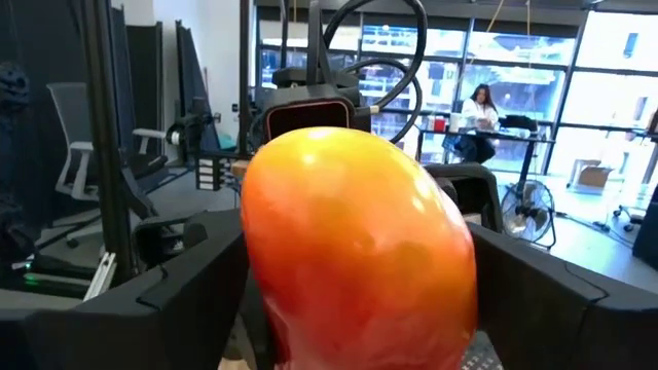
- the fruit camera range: 7.0 cm
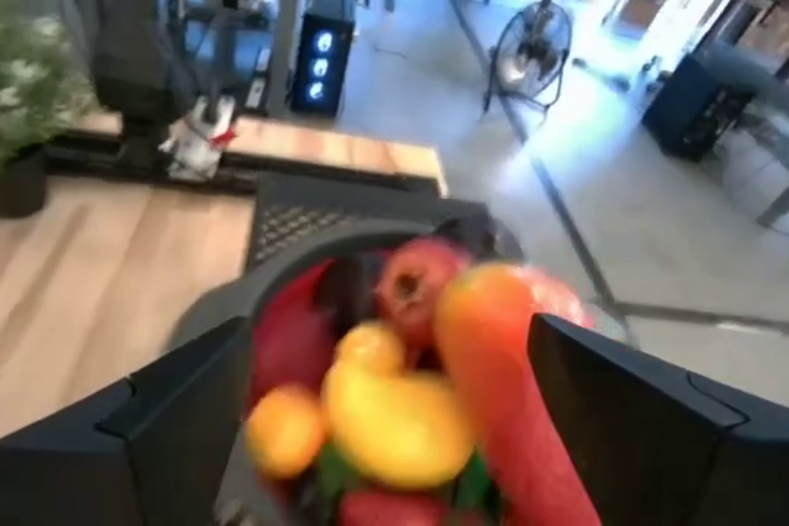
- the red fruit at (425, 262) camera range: 19.5 cm
